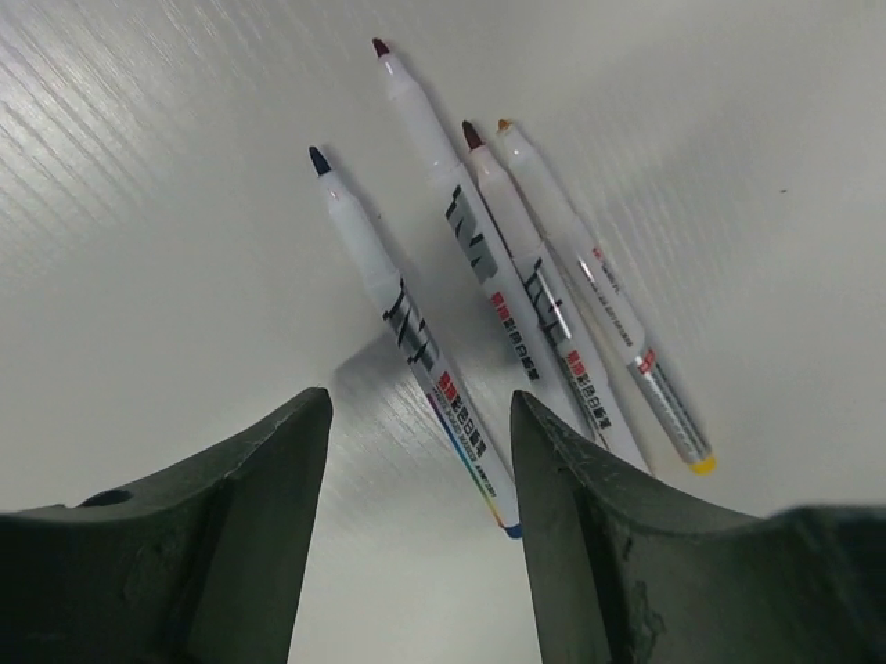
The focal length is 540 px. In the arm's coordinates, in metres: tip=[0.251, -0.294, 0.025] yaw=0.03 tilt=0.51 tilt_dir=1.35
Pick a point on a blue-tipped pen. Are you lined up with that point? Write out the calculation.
Blue-tipped pen: pixel (402, 332)
Spot straight below the gripper: (442, 391)
Offset right in the image ≈ -0.011 m
Offset up in the image ≈ 0.018 m
Image right, in the arm's axes = (cos(yaw), sin(yaw)) = (cos(0.03), sin(0.03)) = (1.000, 0.030)
Image up, in the arm's axes = (-sin(yaw), cos(yaw)) = (-0.030, 1.000)
Move = offset right · image right + offset up · image up = -0.011 · (1.000, 0.030) + 0.018 · (-0.030, 1.000) = (-0.012, 0.018) m
Goal = tip + move = (0.251, -0.294) + (-0.012, 0.018) = (0.239, -0.276) m
Length of the move = √((-0.012)² + 0.018²) = 0.022 m
Lined up (within 0.02 m)? 0.022 ≥ 0.02, so no
